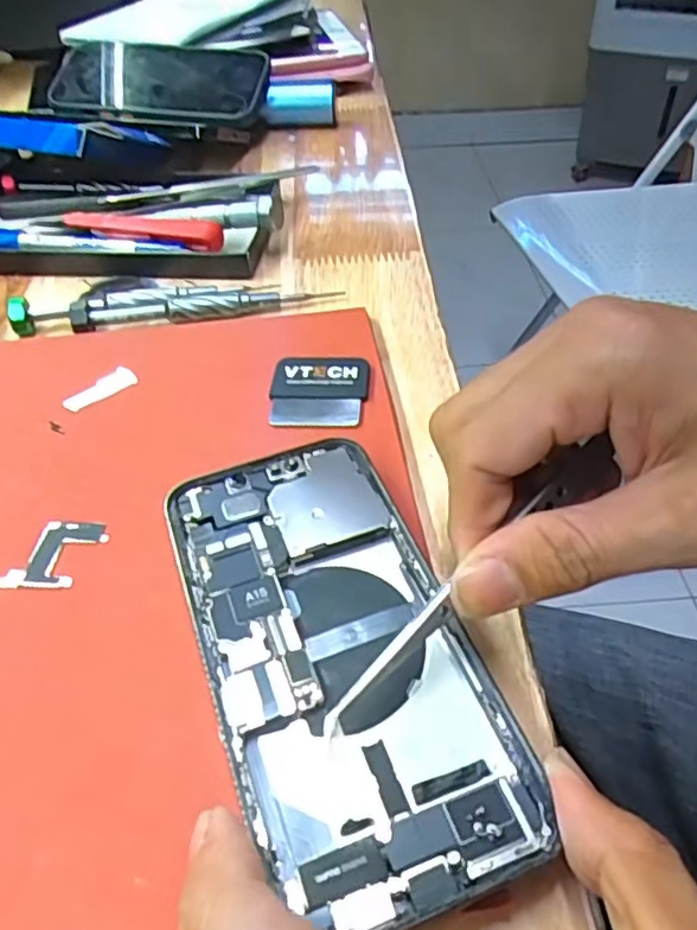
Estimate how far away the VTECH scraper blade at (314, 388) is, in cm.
28.4
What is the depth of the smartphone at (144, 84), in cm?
47.7
